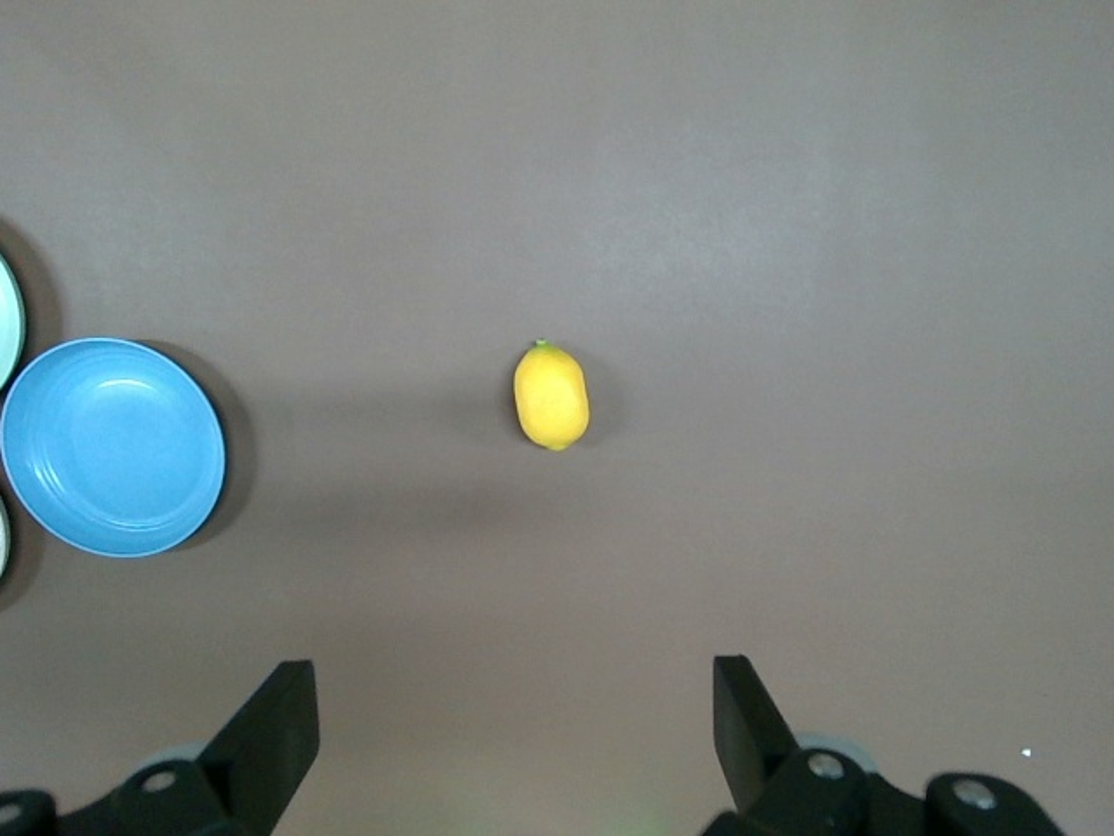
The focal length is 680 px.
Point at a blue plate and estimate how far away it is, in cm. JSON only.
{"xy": [110, 434], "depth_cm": 59.9}
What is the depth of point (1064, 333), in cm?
57.7
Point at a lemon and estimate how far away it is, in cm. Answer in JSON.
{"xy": [550, 392], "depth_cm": 53.5}
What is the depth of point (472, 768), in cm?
66.1
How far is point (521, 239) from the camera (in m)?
0.574
